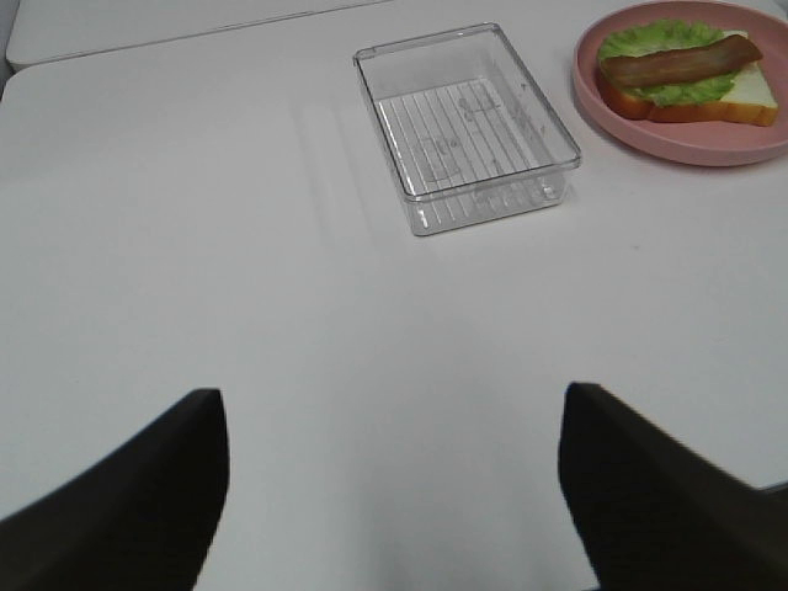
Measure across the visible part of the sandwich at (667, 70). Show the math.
True size ≈ 13.6 cm
Endpoints: (597, 68), (762, 73)
Size in pixels = √((762 - 597)² + (73 - 68)²) = 165 px
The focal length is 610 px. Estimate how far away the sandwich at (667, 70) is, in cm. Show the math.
Distance = focal length · true size / size in pixels = 610 · 13.6 / 165 = 50.3 cm
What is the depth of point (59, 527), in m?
0.072
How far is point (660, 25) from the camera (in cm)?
56.1
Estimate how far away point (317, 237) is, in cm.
47.1
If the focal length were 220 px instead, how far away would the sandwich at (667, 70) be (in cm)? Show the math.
Distance = focal length · true size / size in pixels = 220 · 13.6 / 165 = 18.1 cm
